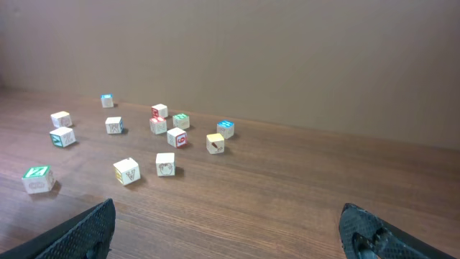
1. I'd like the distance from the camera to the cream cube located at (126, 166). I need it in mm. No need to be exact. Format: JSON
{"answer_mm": 382}
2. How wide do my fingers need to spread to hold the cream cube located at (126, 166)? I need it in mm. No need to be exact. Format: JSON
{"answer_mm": 39}
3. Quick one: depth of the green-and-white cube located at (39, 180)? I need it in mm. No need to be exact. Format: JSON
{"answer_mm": 353}
